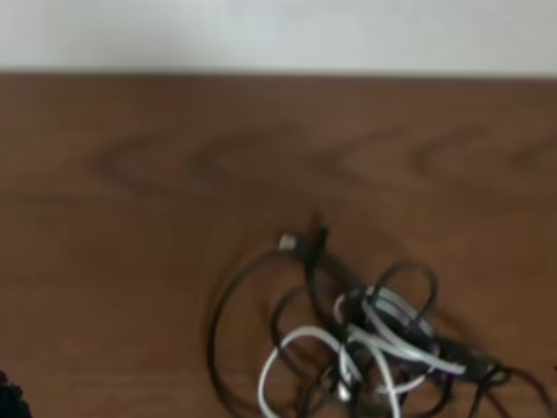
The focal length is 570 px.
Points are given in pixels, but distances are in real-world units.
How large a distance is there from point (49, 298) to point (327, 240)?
0.224 metres

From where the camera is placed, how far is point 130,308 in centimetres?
43.8

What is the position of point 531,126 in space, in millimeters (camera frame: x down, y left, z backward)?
(-83, -255, -562)

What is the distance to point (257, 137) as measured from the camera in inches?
20.42

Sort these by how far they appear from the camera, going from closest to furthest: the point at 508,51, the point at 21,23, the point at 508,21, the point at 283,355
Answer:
the point at 283,355
the point at 21,23
the point at 508,21
the point at 508,51

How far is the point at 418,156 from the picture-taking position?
0.530 metres

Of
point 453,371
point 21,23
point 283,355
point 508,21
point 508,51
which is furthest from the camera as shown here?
point 508,51

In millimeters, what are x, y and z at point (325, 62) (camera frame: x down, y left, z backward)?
(-142, -46, -548)

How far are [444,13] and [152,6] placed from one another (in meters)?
0.255

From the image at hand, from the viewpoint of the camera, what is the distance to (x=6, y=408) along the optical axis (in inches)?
3.85

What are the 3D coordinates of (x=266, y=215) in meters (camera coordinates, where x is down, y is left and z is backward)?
(0.006, 0.010, -0.485)

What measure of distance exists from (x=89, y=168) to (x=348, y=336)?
0.850 ft

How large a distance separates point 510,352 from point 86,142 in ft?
1.309

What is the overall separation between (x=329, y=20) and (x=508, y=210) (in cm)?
23.8

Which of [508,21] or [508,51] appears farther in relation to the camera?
[508,51]

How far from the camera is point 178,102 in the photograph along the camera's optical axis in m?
0.525

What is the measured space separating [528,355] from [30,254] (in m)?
0.406

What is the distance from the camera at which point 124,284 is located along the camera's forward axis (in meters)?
0.447

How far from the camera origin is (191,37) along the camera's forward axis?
50.2 cm

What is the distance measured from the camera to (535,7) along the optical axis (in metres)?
0.512

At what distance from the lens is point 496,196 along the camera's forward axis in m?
0.520

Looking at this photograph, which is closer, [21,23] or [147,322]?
[147,322]

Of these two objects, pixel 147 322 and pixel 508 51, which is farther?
pixel 508 51
